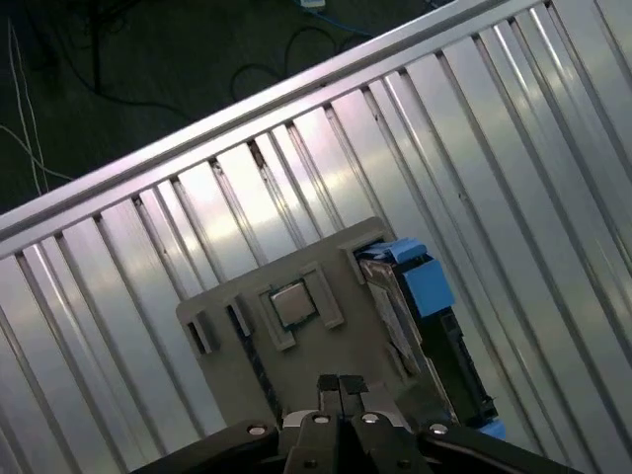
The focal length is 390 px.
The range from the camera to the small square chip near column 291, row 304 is 350 mm.
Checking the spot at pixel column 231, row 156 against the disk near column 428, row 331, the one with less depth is the disk near column 428, row 331.
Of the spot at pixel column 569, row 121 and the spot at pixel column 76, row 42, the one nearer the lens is the spot at pixel column 569, row 121.
